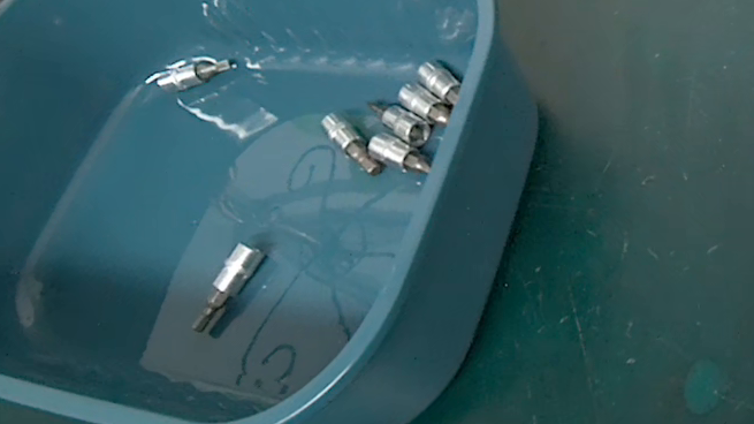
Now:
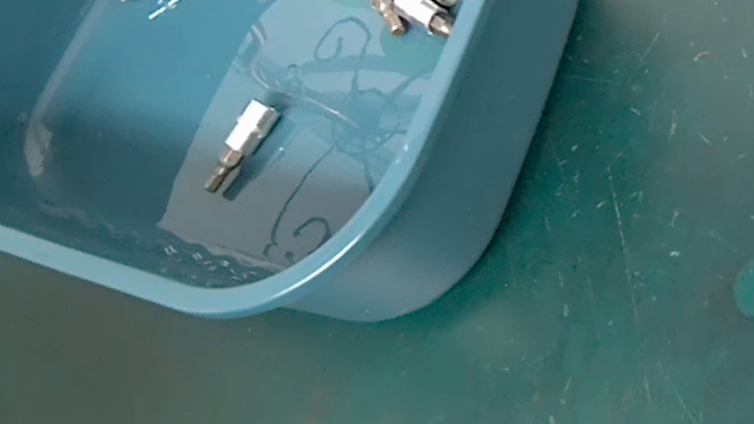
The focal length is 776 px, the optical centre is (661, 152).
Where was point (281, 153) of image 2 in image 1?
[264, 290]
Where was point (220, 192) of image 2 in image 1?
[207, 331]
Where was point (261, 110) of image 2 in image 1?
[247, 251]
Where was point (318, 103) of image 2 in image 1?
[289, 229]
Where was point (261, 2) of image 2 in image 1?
[241, 143]
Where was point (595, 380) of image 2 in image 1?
out of view
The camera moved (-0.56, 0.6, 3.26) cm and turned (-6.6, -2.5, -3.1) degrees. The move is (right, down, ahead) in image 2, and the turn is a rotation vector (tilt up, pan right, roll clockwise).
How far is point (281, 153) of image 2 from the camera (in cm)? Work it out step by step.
Match in image 1: (264, 290)
Lens distortion: small, but non-square pixels can throw off triangulation
Depth by eye ≈ 28.0 cm
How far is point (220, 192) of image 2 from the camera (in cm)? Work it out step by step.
Match in image 1: (207, 331)
Lens distortion: small, but non-square pixels can throw off triangulation
Depth by eye ≈ 28.0 cm
